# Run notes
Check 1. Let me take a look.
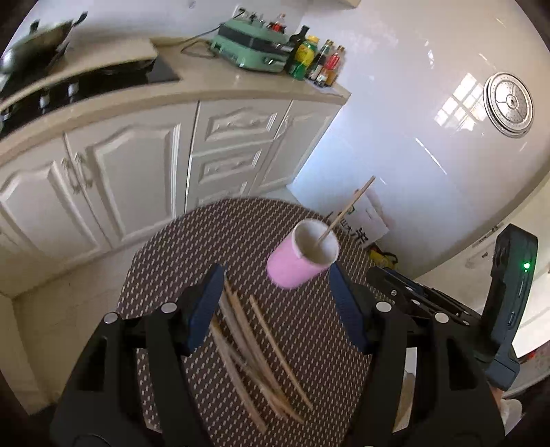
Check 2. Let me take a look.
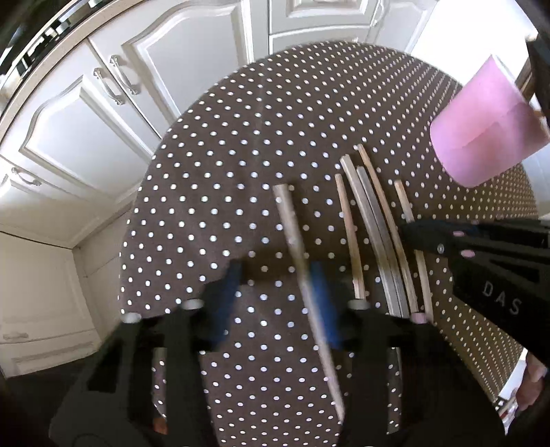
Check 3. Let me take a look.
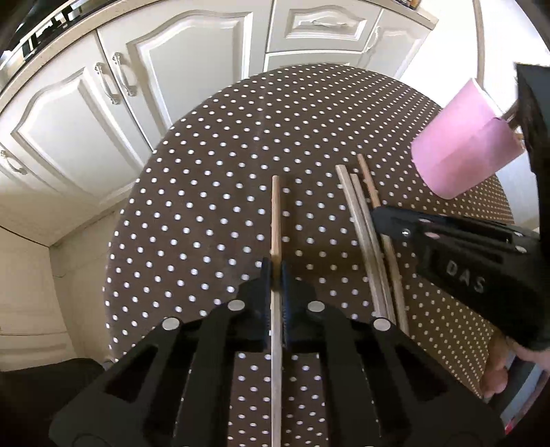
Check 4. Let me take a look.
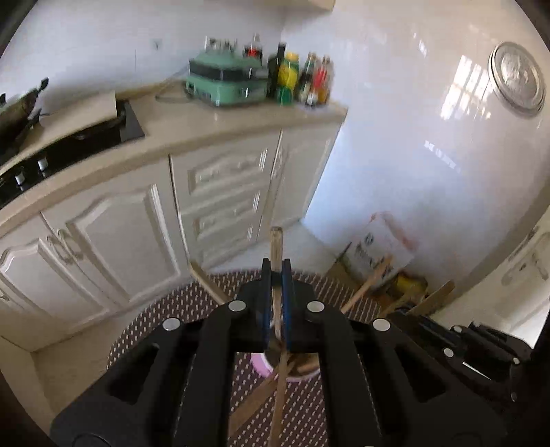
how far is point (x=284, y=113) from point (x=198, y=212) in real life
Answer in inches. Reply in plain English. My estimate is 19.0 inches.
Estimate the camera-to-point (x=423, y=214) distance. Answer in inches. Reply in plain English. 30.9 inches from the camera.
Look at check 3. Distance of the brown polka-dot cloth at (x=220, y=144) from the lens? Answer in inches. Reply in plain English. The camera is 6.0 inches from the brown polka-dot cloth at (x=220, y=144).
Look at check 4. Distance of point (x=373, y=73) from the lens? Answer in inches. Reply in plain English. 27.9 inches or so.
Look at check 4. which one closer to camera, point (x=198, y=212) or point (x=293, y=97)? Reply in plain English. Closer: point (x=198, y=212)
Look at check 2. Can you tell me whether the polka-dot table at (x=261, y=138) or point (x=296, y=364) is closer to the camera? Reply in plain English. Point (x=296, y=364) is closer.
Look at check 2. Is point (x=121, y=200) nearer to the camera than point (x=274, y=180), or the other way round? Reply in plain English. That's point (x=274, y=180).
